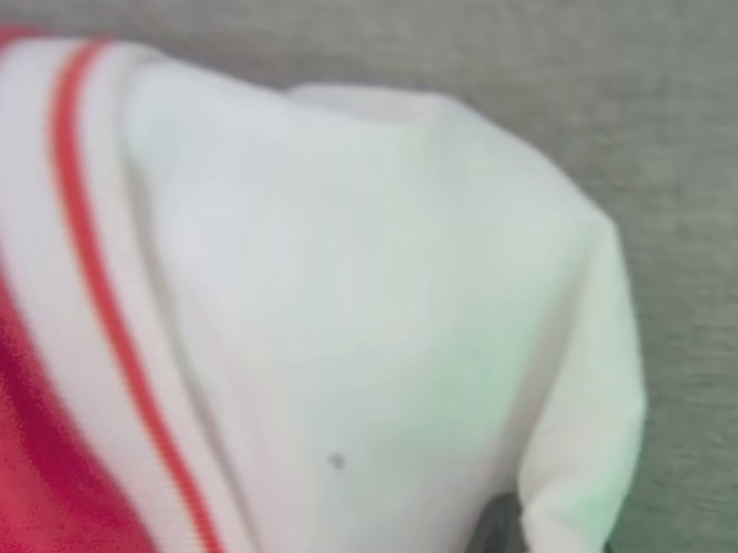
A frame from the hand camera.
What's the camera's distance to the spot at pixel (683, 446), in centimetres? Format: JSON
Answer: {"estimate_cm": 8.9}
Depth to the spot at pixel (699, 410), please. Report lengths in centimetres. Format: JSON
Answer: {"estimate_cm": 8.8}
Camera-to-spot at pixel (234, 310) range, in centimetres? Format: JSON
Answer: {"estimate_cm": 8.6}
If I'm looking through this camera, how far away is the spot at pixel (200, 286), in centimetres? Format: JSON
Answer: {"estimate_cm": 8.7}
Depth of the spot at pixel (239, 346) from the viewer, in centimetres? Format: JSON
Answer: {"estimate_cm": 8.6}
